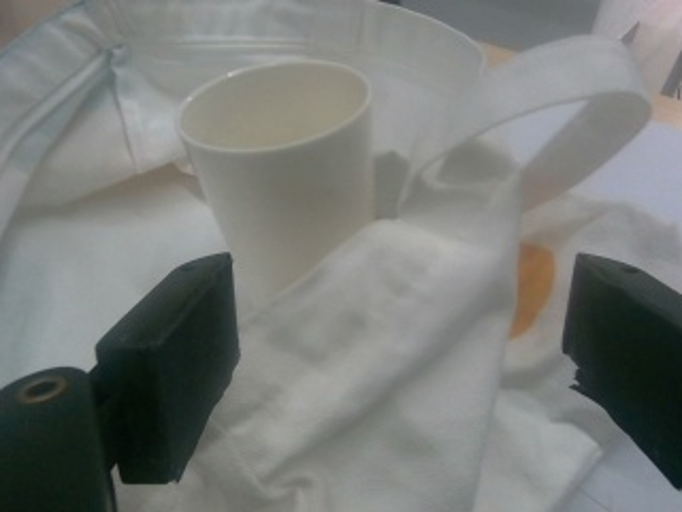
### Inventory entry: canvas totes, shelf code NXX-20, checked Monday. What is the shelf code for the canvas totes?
NXX-20

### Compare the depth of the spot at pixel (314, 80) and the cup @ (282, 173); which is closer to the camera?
the cup @ (282, 173)

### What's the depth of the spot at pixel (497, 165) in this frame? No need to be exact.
7 inches

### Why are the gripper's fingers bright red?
The gripper's fingers aren't red; they are dark, nearly black.

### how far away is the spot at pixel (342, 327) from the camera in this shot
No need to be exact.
5 inches

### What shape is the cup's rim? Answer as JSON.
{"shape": "round"}

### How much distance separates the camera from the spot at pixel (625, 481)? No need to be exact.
7 inches

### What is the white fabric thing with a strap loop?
It looks like a white cloth bag.

